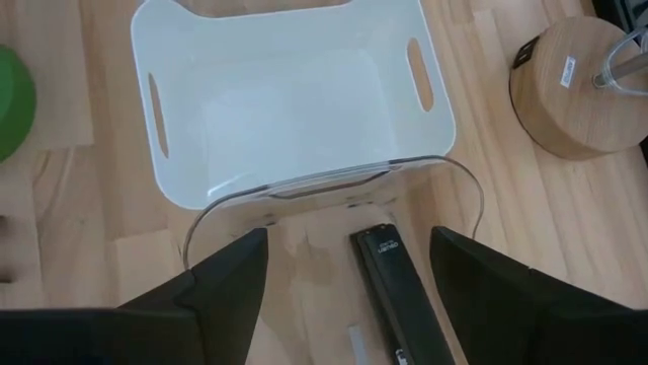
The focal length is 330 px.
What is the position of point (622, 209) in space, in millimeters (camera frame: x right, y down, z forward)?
(312, 25, 337)

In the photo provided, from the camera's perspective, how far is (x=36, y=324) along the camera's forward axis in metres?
0.04

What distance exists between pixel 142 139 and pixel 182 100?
0.05m

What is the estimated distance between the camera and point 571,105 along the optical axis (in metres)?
0.31

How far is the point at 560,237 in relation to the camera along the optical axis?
1.050 ft

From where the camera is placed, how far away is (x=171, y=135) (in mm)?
213

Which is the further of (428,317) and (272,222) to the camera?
(272,222)

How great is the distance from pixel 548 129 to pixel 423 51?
16.4 centimetres

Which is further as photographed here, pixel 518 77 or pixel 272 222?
pixel 518 77

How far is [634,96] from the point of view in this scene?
31.8 centimetres

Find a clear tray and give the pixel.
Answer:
(334,188)

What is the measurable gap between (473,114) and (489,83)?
4.0cm

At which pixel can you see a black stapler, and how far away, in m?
(390,294), 0.236 m

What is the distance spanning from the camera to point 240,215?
268mm

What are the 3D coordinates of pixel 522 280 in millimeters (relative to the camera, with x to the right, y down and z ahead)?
(43, 20, 69)

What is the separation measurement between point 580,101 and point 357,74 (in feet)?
0.70

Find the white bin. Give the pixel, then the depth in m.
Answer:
[289,96], 0.287 m

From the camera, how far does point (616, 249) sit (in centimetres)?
32.9

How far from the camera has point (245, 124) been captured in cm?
27.8
